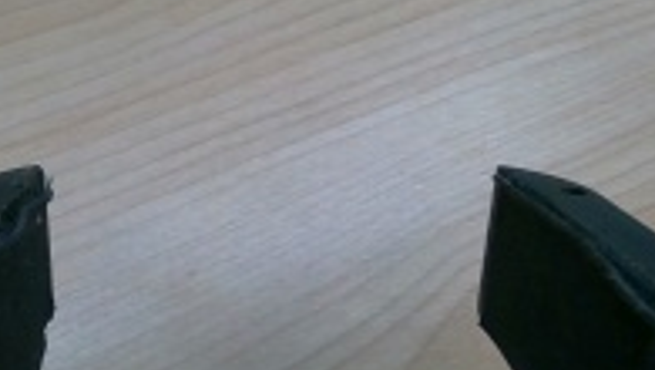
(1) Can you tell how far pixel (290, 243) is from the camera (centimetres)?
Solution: 14.7
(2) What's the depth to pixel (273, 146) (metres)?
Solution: 0.159
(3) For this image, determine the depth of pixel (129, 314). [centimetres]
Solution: 13.4
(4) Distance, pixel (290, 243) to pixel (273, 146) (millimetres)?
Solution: 24
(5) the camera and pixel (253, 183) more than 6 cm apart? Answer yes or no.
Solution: Yes.
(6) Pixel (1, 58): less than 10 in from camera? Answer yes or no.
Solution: Yes.
